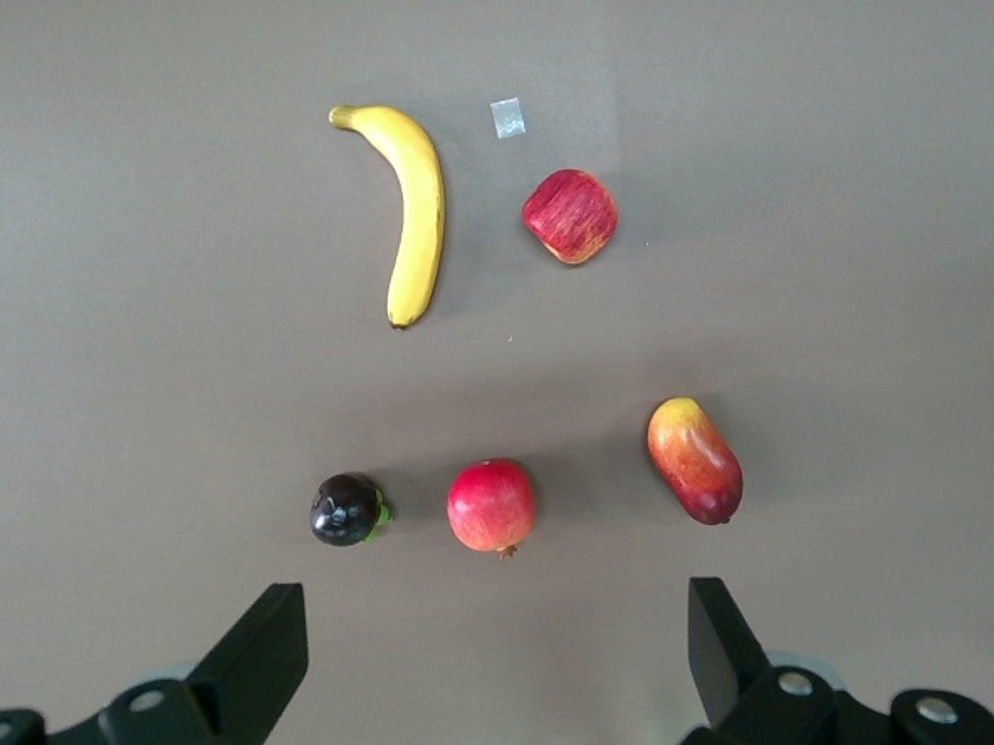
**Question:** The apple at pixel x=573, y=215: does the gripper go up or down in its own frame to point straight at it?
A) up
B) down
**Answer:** A

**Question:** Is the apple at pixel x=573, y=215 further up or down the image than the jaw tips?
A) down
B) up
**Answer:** B

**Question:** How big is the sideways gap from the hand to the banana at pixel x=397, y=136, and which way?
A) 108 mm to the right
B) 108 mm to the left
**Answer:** B

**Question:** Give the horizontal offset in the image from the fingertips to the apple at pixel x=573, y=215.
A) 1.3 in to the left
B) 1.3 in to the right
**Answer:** B

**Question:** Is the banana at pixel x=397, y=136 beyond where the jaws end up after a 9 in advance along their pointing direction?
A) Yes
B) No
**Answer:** A

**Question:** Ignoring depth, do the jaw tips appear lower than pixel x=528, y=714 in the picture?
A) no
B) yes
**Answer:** A

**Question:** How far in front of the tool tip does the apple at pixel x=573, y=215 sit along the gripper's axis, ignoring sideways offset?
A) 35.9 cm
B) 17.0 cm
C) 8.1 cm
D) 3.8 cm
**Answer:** A

